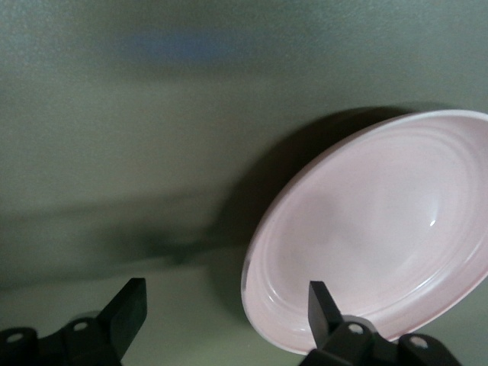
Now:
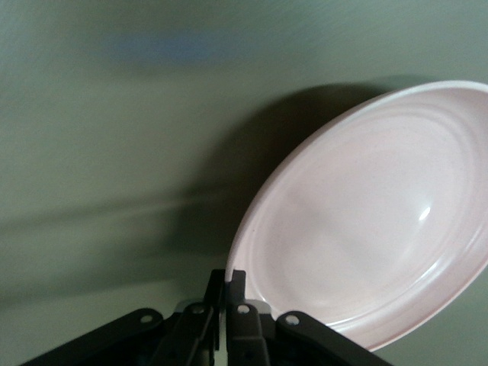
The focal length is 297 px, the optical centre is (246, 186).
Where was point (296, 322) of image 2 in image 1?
on the gripper
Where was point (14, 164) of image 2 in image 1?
[130, 104]
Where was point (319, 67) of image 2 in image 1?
[419, 28]
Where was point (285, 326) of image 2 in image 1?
on the gripper
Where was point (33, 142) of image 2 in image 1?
[150, 83]
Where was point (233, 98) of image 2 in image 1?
[335, 55]
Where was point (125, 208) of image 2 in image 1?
[218, 159]
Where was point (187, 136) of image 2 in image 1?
[286, 90]
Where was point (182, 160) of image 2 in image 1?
[278, 114]
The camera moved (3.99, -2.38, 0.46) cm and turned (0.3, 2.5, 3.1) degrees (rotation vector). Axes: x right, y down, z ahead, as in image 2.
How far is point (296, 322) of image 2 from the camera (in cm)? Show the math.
Match in image 1: it moves with the camera, so can't triangulate
Depth by eye ≈ 10.9 cm
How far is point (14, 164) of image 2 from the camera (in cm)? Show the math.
Match in image 1: (130, 104)
Lens distortion: small
Corrected for the turn = (130, 104) rotated by (-0.3, -2.5, -3.1) degrees = (111, 111)
Shift in x = 111 − 14 = 97 px
Pixels from centre = 111 − 246 = -135 px
Depth = (focal length × move right − pixels from centre × move ahead) ÷ shift = (297 × 3.99 − (-135) × 0.46) ÷ 97 = (1185.03 − (-62.1)) ÷ 97 = 1247.13 ÷ 97 = 12.9 cm
